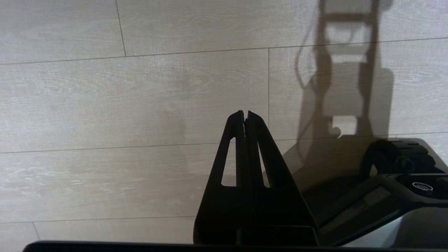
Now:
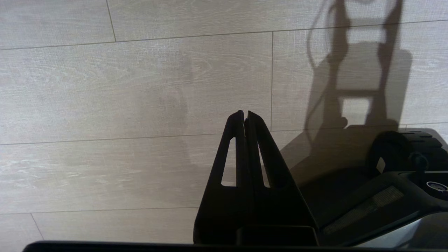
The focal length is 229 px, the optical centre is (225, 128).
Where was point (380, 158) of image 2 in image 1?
[373, 165]
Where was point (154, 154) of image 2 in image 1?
[156, 163]
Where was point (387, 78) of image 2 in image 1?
[375, 91]
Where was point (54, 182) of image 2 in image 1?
[59, 190]
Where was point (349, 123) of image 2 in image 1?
[342, 133]
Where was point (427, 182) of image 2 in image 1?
[413, 183]
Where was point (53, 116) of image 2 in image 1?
[62, 125]
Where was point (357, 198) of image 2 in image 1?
[350, 199]
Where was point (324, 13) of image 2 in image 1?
[314, 32]
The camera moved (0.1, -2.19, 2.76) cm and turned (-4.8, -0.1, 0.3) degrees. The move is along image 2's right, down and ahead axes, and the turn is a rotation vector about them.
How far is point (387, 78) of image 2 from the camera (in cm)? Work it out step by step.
In image 1: (375, 91)
Lens distortion: small
Without the rotation = (375, 91) rotated by (4.8, 0.1, -0.3) degrees = (378, 70)
Disparity in x = 378 - 387 = -9 px, too small to triangulate
Estimated depth ≈ 43.8 cm
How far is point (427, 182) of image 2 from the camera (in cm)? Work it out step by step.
In image 1: (413, 183)
Lens distortion: small
Without the rotation = (413, 183) rotated by (4.8, 0.1, -0.3) degrees = (411, 162)
Disparity in y = 162 - 182 = -20 px
Pixels from centre = 162 - 128 = 34 px
Depth = (focal length * move down - pixels from centre * move ahead) / disparity = (229 * (-2.19) - 34 * 2.76) / (-20) = (-501.51 - 93.84) / (-20) = -595.35 / (-20) = 29.8 cm
